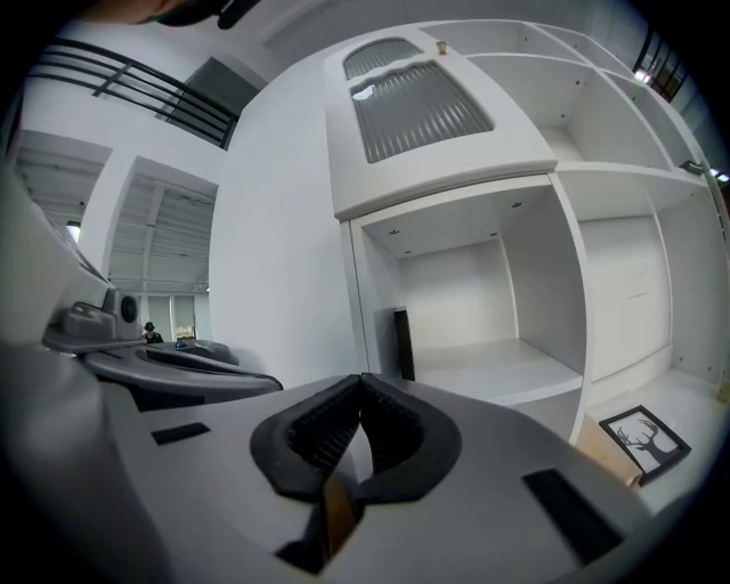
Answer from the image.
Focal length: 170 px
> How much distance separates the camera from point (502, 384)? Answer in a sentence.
The z-distance from the camera to point (502, 384) is 6.6 inches.
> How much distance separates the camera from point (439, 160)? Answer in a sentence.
The z-distance from the camera to point (439, 160) is 6.6 inches.
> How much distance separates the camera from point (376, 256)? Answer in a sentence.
The z-distance from the camera to point (376, 256) is 10.5 inches.
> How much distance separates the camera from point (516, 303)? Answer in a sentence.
The z-distance from the camera to point (516, 303) is 12.4 inches.
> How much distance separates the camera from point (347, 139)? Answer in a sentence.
The z-distance from the camera to point (347, 139) is 8.7 inches.
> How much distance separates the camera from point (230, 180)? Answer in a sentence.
The z-distance from the camera to point (230, 180) is 38.1 inches.
